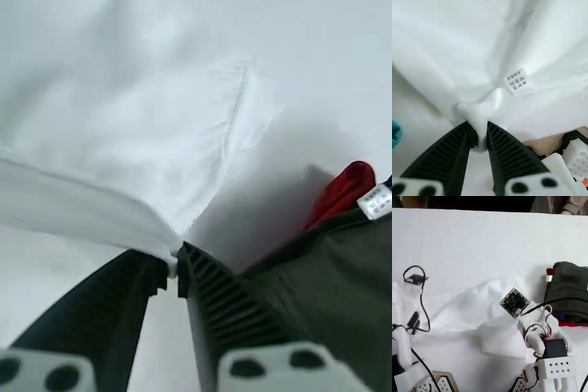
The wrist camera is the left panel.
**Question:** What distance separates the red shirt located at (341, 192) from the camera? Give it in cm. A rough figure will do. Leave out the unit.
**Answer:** 23

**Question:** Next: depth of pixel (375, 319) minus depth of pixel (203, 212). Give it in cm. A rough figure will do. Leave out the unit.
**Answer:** -3

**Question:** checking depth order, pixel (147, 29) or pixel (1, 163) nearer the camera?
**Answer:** pixel (1, 163)

